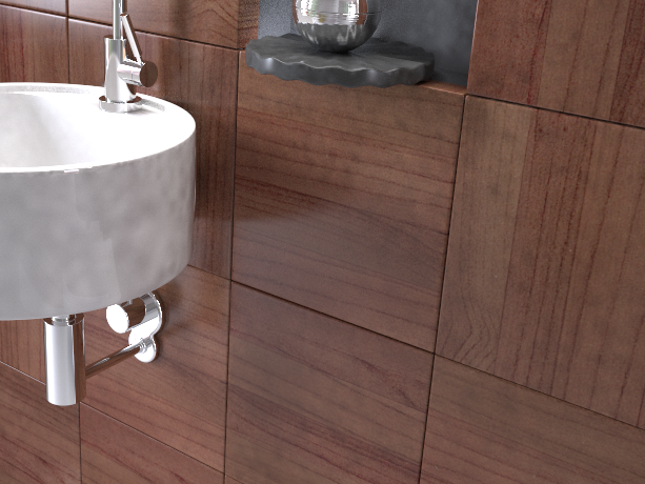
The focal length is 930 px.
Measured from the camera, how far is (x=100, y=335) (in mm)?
1481

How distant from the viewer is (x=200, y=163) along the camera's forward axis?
49.5 inches

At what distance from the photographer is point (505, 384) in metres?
1.08

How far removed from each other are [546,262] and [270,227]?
1.23 feet

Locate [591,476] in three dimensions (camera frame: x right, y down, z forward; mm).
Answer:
(299, 260, 1049)

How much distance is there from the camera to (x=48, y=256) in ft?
3.21

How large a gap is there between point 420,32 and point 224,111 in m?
0.27

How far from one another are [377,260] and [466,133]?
20 centimetres

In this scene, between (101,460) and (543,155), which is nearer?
(543,155)

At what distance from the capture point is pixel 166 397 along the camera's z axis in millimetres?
1430

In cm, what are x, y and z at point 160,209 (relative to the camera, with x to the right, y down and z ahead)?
(-18, -4, 106)

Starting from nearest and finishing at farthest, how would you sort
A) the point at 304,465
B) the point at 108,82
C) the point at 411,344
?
the point at 411,344
the point at 108,82
the point at 304,465

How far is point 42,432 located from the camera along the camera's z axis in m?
1.65

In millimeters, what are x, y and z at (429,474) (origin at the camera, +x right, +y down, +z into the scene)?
(134, 290, 1179)

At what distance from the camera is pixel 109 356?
136cm

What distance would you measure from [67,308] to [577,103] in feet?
1.90

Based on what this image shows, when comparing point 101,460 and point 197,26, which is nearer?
point 197,26

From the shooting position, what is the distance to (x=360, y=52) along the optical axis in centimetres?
108

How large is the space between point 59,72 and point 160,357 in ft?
1.48

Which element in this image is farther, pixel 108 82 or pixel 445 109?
pixel 108 82

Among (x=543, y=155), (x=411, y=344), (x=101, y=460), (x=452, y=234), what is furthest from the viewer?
(x=101, y=460)

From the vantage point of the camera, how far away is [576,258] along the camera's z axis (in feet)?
3.24

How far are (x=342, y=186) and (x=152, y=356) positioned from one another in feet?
1.50
